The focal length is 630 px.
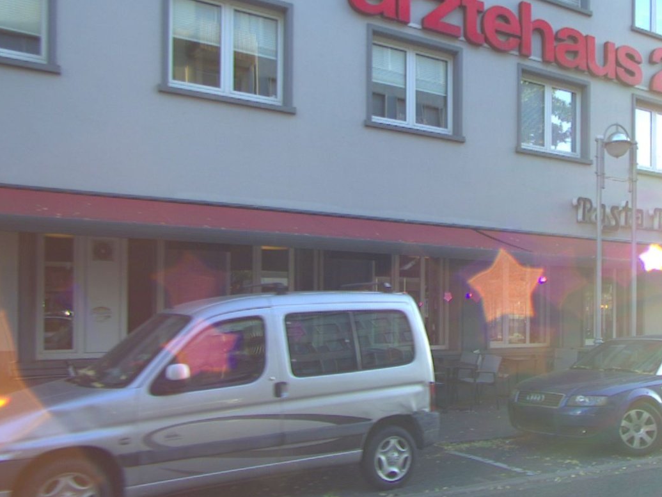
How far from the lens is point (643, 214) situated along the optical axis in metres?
13.9

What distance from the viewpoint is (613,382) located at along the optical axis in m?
6.91

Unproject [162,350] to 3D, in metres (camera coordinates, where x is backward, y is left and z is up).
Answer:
(-4.87, 1.27, -0.75)

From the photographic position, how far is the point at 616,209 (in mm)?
13507

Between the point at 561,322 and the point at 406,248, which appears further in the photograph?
the point at 561,322

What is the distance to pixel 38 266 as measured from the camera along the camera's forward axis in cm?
892

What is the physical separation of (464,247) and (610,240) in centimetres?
497

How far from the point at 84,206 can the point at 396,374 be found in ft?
14.4

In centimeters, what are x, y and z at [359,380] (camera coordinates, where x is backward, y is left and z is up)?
(-548, -25, -112)

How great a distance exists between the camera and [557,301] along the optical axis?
41.3 feet

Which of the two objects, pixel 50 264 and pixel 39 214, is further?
pixel 50 264

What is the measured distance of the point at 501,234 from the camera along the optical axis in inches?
431

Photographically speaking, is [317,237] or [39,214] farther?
[317,237]

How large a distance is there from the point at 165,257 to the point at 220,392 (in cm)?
482

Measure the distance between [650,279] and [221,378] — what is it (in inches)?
475

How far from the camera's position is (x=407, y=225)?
34.2 feet

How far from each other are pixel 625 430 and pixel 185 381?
200 inches

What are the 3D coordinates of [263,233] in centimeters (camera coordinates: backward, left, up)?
(-800, 82, 17)

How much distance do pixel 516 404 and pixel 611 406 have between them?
1.15 meters

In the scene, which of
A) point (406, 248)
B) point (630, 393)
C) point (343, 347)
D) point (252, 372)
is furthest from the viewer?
point (406, 248)

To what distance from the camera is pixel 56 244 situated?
44.4ft

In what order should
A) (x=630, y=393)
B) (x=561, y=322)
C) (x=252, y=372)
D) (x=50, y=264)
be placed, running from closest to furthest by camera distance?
(x=252, y=372) < (x=630, y=393) < (x=561, y=322) < (x=50, y=264)

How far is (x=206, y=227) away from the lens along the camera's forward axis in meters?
7.74
